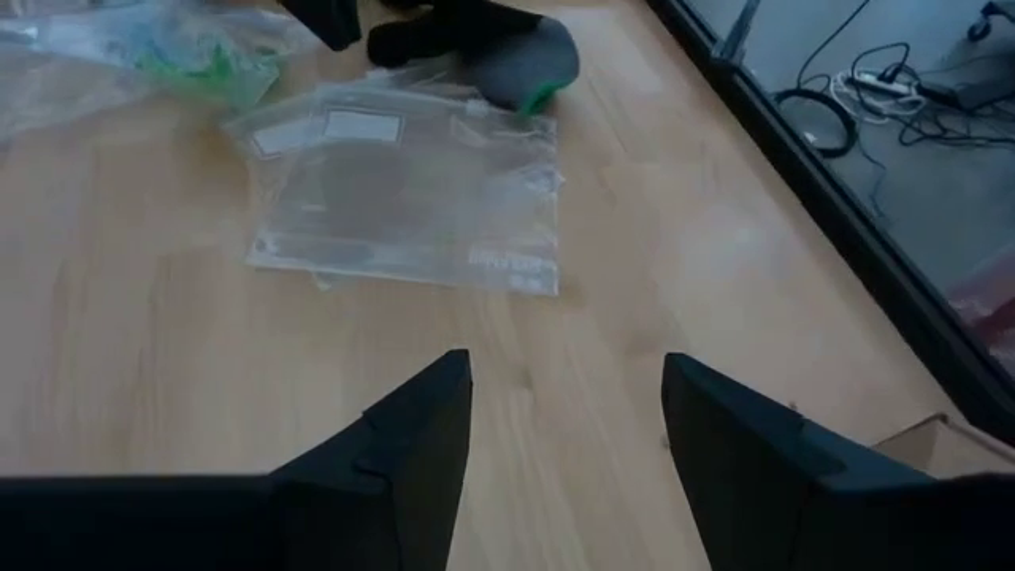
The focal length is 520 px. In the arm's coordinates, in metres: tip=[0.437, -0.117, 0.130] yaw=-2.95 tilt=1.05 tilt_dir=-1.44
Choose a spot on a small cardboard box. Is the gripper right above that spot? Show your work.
Small cardboard box: at (939, 446)
Spot straight below the gripper: (503, 531)
Gap right in the image ≈ 0.162 m
Gap up in the image ≈ 0.023 m
Image right, in the arm's axes = (cos(yaw), sin(yaw)) = (cos(-2.95), sin(-2.95)) = (-0.982, -0.190)
Image up, in the arm's axes = (-sin(yaw), cos(yaw)) = (0.190, -0.982)
Move = gap right × image right + gap up × image up = 0.162 × (-0.982, -0.190) + 0.023 × (0.190, -0.982) = (-0.155, -0.053) m
New position = tip + move = (0.437, -0.117) + (-0.155, -0.053) = (0.282, -0.170) m
Length of the move = √((-0.155)² + (-0.053)²) = 0.164 m
Lined up (within 0.02 m)? 0.164 ≥ 0.02, so no
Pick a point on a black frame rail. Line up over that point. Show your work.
Black frame rail: at (974, 379)
Spot straight below the gripper: (503, 531)
Gap right in the image ≈ 0.235 m
Gap up in the image ≈ 0.074 m
Image right, in the arm's axes = (cos(yaw), sin(yaw)) = (cos(-2.95), sin(-2.95)) = (-0.982, -0.190)
Image up, in the arm's axes = (-sin(yaw), cos(yaw)) = (0.190, -0.982)
Move = gap right × image right + gap up × image up = 0.235 × (-0.982, -0.190) + 0.074 × (0.190, -0.982) = (-0.217, -0.117) m
New position = tip + move = (0.437, -0.117) + (-0.217, -0.117) = (0.220, -0.234) m
Length of the move = √((-0.217)² + (-0.117)²) = 0.247 m
Lined up to begin with (within 0.02 m)? 0.247 ≥ 0.02, so no
